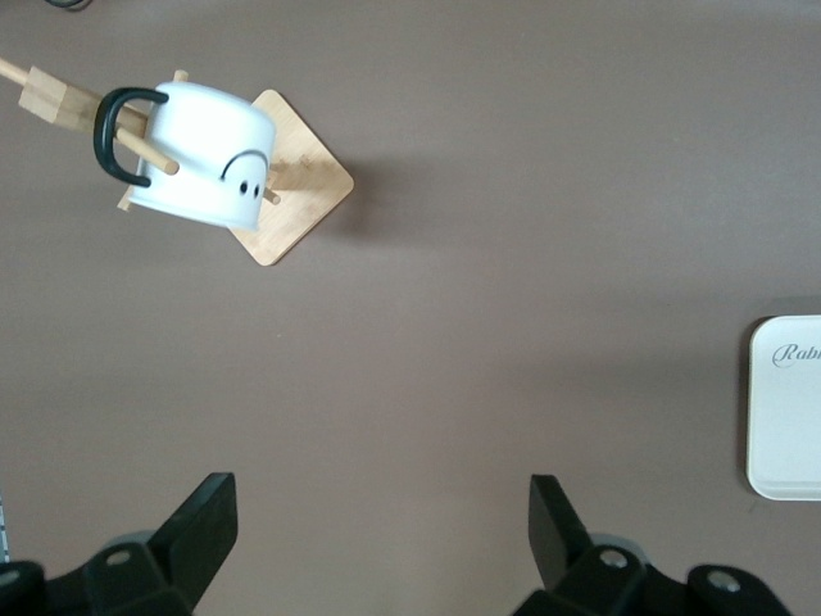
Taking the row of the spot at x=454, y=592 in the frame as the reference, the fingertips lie above it.
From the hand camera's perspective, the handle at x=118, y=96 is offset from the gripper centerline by 17.9 cm up.
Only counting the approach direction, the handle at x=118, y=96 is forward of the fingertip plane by 14.6 cm.
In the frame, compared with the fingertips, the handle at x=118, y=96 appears higher.
